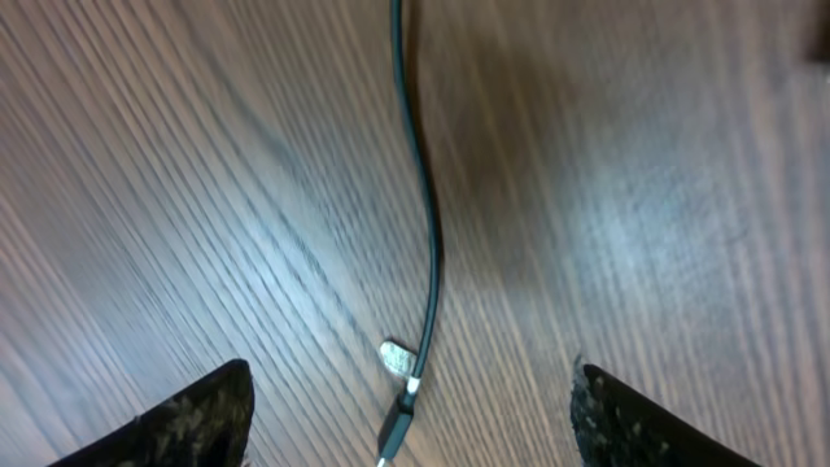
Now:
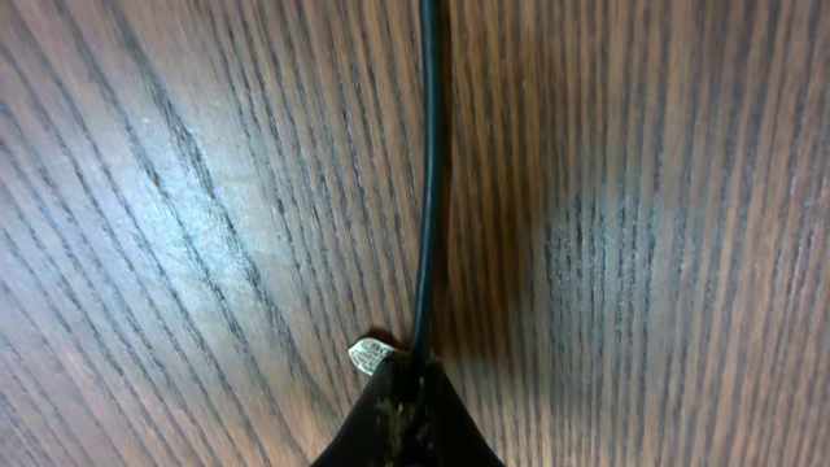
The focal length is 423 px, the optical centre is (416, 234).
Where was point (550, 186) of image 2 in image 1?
[497, 254]
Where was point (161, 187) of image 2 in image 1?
[302, 283]
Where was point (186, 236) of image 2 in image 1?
[316, 306]
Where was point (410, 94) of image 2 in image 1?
[415, 221]
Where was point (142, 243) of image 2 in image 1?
[295, 312]
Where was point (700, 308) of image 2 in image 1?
[606, 308]
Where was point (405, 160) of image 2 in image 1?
[419, 252]
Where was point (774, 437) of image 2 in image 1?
[688, 385]
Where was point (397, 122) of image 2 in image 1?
[411, 235]
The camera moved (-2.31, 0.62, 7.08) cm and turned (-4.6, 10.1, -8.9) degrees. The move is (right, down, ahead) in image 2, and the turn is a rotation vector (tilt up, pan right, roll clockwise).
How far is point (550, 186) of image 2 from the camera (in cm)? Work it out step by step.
Match in image 1: (497, 254)
Lens distortion: small
Without the rotation = (497, 254) rotated by (4.6, -10.1, 8.9) degrees = (420, 226)
Disparity in x = 420 - 550 = -130 px
Pixels from centre = 420 - 416 = 4 px
Depth = (focal length * move right - pixels from centre * move ahead) / disparity = (423 * (-2.31) - 4 * 7.08) / (-130) = (-977.13 - 28.32) / (-130) = -1005.45 / (-130) = 7.7 cm
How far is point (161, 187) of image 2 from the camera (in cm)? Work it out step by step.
Match in image 1: (302, 283)
Lens distortion: small
Without the rotation = (302, 283) rotated by (4.6, -10.1, 8.9) degrees = (214, 226)
Disparity in x = 214 - 161 = 53 px
Pixels from centre = 214 - 416 = -202 px
Depth = (focal length * move right - pixels from centre * move ahead) / disparity = (423 * (-2.31) - (-202) * 7.08) / 53 = (-977.13 - (-1430.16)) / 53 = 453.03 / 53 = 8.5 cm
